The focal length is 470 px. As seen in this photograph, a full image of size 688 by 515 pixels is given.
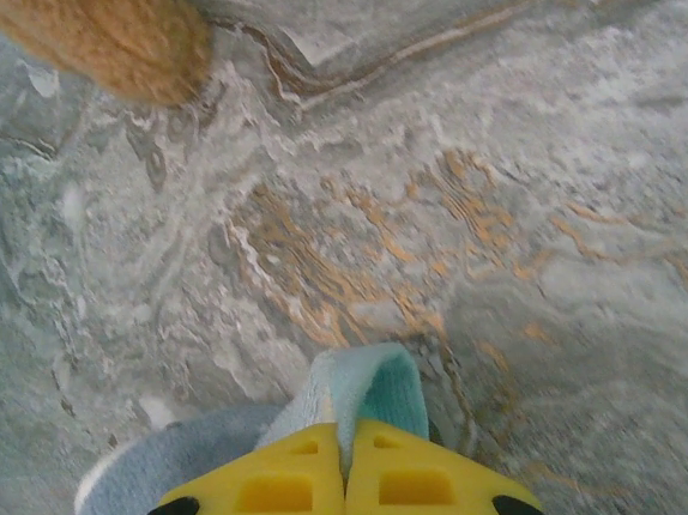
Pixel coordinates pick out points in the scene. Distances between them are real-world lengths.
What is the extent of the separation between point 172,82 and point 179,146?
0.080 feet

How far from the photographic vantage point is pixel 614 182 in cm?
11.1

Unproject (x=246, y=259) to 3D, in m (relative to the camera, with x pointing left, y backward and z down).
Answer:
(0.034, -0.162, 0.001)

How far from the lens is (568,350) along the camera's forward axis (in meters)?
0.113

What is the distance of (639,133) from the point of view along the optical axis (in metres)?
0.109

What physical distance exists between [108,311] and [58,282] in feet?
0.130

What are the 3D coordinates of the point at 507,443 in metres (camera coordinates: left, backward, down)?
(-0.042, -0.118, 0.047)

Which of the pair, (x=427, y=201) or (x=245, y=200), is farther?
(x=245, y=200)

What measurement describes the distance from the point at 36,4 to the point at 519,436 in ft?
0.623

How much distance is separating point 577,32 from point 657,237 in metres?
0.054

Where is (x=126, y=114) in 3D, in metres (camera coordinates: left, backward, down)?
(0.092, -0.198, -0.061)

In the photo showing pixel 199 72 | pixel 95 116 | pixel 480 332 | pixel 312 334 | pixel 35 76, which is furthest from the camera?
pixel 35 76

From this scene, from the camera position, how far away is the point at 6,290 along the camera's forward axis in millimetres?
234

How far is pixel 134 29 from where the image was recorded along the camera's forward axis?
15.4cm

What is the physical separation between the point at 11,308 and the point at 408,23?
0.748 feet

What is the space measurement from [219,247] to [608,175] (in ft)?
0.401

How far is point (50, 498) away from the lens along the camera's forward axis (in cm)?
20.6

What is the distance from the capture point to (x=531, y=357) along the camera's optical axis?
0.382 ft

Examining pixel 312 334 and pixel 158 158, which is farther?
pixel 158 158

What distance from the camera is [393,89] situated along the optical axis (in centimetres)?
14.0

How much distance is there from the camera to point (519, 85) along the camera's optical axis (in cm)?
12.3

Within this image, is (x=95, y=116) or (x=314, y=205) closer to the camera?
(x=314, y=205)

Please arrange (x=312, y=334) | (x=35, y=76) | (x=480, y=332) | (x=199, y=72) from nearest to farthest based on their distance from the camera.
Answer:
(x=480, y=332) < (x=312, y=334) < (x=199, y=72) < (x=35, y=76)
